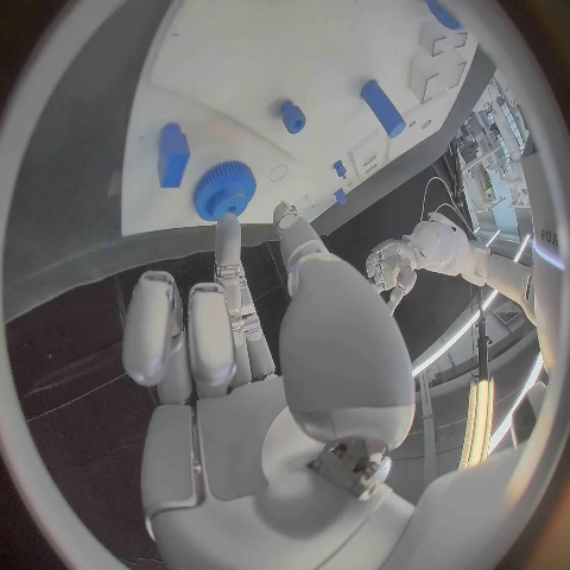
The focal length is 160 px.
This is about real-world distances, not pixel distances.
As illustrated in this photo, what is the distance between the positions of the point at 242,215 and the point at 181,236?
0.084 meters

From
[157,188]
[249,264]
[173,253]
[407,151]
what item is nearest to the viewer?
[157,188]

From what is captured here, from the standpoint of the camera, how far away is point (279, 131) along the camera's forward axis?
9.5cm

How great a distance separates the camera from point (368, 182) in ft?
1.103

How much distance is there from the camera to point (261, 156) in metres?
0.126

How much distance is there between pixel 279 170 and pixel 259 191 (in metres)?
0.032

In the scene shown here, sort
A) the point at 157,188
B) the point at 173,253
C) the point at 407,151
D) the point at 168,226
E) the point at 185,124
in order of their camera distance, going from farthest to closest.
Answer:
the point at 407,151, the point at 173,253, the point at 168,226, the point at 157,188, the point at 185,124

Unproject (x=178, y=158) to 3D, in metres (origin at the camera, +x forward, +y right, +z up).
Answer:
(0.061, -0.050, 0.050)

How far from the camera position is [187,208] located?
0.132 metres

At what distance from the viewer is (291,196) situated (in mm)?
231

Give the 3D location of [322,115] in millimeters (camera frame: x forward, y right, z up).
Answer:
(95, 32, 104)

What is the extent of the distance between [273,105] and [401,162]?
0.405 metres

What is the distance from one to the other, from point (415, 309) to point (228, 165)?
1.391 m

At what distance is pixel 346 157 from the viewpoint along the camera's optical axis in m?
0.191

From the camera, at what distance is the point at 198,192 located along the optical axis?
0.113m

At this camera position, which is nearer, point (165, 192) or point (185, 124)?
point (185, 124)

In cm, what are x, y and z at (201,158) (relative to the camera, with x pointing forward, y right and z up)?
(9.4, -5.7, 7.3)

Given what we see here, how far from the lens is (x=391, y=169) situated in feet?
1.020

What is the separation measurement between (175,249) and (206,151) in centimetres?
13.5

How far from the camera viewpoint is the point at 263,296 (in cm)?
94.7

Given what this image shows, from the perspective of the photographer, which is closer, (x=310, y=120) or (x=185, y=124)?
(x=185, y=124)

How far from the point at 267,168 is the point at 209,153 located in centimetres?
6.6

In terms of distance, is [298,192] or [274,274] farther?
[274,274]
